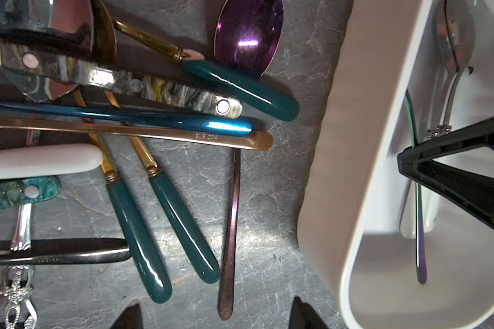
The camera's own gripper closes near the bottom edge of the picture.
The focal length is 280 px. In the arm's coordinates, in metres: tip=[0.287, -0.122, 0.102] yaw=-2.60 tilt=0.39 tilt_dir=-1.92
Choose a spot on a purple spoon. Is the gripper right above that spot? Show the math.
Purple spoon: pixel (249, 25)
Going straight down, the gripper lands at: (179, 221)
Error right in the picture ≈ 0.039 m
Error up in the picture ≈ 0.103 m
Picture right, in the arm's axes = (cos(yaw), sin(yaw)) = (cos(-2.60), sin(-2.60)) = (-0.857, -0.516)
Picture up, in the arm's axes = (-sin(yaw), cos(yaw)) = (0.516, -0.857)
Move = error right × picture right + error up × picture up = 0.039 × (-0.857, -0.516) + 0.103 × (0.516, -0.857) = (0.020, -0.108) m
Goal = tip + move = (0.287, -0.122) + (0.020, -0.108) = (0.307, -0.230) m
Distance to move = √(0.020² + (-0.108)²) = 0.110 m
Lined up (within 0.02 m)? 0.110 ≥ 0.02, so no
